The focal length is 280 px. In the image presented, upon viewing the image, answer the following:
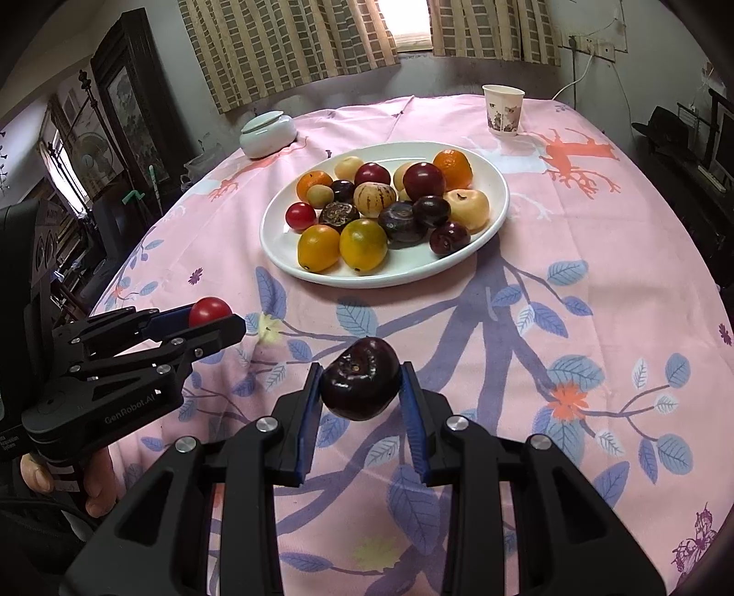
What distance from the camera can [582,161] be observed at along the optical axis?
0.266m

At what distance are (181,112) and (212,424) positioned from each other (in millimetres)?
1856

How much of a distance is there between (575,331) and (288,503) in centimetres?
21.9

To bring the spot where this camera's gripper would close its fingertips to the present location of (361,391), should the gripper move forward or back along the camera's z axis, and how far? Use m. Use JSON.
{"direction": "back", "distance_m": 0.031}

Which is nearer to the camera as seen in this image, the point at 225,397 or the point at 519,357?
the point at 519,357

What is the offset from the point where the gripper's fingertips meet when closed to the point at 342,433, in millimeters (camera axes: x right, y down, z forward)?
(-14, 47, 31)

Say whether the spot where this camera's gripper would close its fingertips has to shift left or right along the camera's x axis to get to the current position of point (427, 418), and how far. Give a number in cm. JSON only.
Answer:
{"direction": "right", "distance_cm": 1.8}

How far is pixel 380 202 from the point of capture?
0.251 metres

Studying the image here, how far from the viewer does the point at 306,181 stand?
30.5 centimetres

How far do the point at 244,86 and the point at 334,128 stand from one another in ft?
2.816

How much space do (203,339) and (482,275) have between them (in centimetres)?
20.0

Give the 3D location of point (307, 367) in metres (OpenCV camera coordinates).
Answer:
(-0.040, 0.049, 0.196)

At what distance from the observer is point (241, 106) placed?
43.81 inches

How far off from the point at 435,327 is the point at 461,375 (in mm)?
41

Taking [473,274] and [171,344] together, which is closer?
[171,344]

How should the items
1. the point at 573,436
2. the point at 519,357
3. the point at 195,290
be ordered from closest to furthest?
1. the point at 573,436
2. the point at 519,357
3. the point at 195,290

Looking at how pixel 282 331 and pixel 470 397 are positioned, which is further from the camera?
pixel 282 331

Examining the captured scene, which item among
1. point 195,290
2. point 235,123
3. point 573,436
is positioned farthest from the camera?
point 235,123

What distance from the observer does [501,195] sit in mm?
224

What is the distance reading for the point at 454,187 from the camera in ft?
0.856

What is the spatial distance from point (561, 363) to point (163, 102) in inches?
76.98

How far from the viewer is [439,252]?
8.47 inches

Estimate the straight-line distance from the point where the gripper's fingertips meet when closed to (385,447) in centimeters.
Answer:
5.6

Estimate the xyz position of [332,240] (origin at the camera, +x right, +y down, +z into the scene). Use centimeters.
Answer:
(-2.5, -4.9, 22.7)

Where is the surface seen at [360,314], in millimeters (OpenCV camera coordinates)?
(-2, 11, 216)

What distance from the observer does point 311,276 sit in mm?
205

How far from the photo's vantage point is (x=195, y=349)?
0.420ft
